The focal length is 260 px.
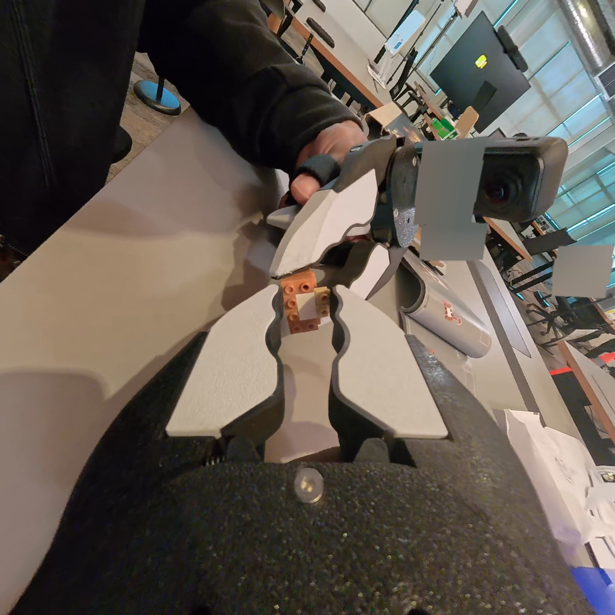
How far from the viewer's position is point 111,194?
176mm

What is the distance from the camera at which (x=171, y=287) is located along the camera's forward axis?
0.553 feet

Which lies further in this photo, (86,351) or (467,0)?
(467,0)

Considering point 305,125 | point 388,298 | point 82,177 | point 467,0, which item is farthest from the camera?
point 467,0

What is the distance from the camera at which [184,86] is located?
9.55 inches

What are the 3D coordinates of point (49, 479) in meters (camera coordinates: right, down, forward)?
(-0.103, 0.069, 0.103)

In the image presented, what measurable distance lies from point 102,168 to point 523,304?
5.50 meters

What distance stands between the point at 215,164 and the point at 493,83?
6.82 m

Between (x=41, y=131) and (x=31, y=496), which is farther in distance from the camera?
(x=41, y=131)

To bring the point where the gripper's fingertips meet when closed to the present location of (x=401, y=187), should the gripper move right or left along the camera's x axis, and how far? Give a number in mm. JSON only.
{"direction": "right", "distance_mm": 66}

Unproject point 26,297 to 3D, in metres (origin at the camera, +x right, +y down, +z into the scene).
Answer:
(-0.137, -0.005, 0.125)

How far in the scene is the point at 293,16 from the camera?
1.29 metres

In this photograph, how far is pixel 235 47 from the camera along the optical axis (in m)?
0.21

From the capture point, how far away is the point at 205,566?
40 mm

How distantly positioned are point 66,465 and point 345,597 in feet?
0.42

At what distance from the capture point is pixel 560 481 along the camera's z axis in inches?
10.68

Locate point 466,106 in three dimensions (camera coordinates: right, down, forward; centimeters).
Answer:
(298.5, -378.7, 485.3)

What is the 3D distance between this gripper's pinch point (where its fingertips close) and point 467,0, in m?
5.69

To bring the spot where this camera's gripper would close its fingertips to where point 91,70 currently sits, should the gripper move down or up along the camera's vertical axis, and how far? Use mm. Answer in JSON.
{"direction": "up", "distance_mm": 130}

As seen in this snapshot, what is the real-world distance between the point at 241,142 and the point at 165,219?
4.93 inches

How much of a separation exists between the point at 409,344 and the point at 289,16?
2.10 metres

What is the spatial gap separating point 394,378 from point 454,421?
0.02 metres

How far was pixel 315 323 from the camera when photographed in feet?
0.47

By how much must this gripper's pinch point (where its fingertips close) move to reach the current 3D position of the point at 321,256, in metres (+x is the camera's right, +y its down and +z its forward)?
(0.008, -0.018, -0.005)

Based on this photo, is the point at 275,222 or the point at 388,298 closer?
the point at 275,222

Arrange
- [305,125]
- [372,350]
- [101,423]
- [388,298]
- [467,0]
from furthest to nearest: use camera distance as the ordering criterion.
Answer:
1. [467,0]
2. [388,298]
3. [305,125]
4. [101,423]
5. [372,350]

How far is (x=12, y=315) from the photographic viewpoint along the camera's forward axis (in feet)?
0.39
